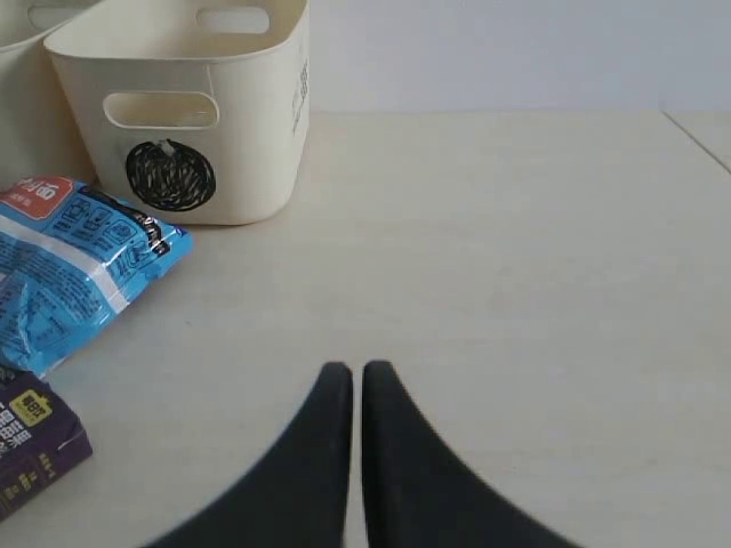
To place the circle bin at (189,90) at the purple carton at (43,440), which direction across the image would it travel, left or right? Return JSON.
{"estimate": "left"}
With the gripper fixed, is moving the blue packet at (82,254) to the right what it would take to align them? Return JSON.
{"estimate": true}
To reach the blue packet at (82,254), which vertical direction in the picture must the purple carton at (43,440) travel? Return JSON.
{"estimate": "up"}
To land on the circle bin at (189,90), should the purple carton at (43,440) move up or down on screen? Return JSON.
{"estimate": "up"}
Will the fingertips go beyond the circle bin at (189,90) if the gripper is pushed forward 100 millimetres? Return JSON.
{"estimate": false}
